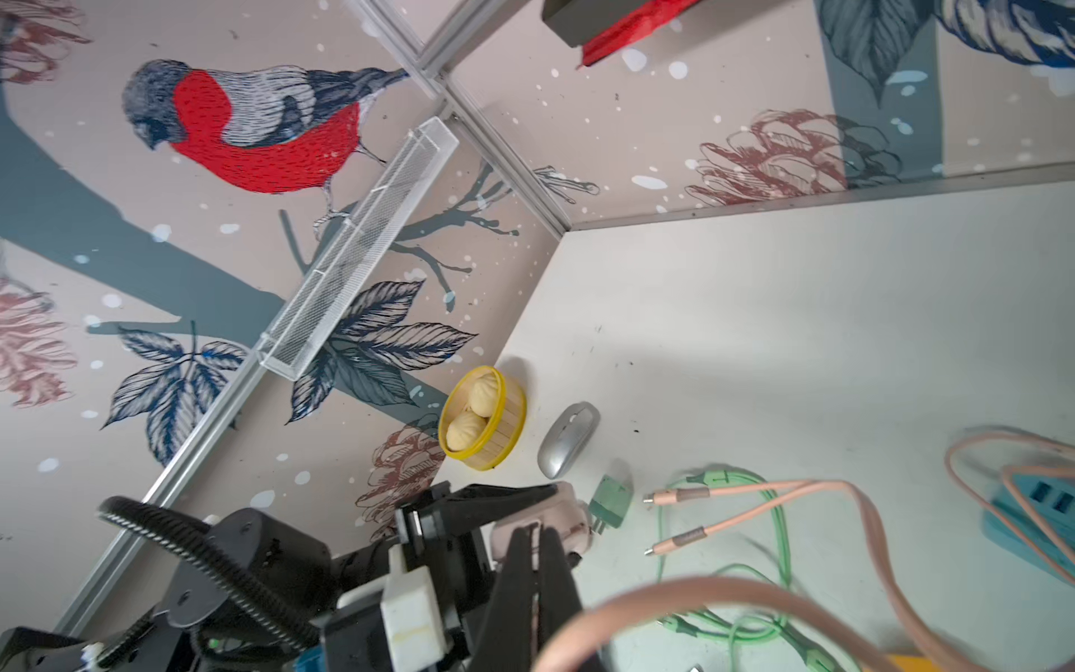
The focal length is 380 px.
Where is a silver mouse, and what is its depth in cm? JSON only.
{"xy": [568, 439], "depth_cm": 54.6}
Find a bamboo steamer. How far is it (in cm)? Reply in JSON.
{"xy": [506, 430], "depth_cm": 63.0}
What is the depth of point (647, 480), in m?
0.462
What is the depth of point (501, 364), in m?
0.785
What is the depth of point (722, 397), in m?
0.452
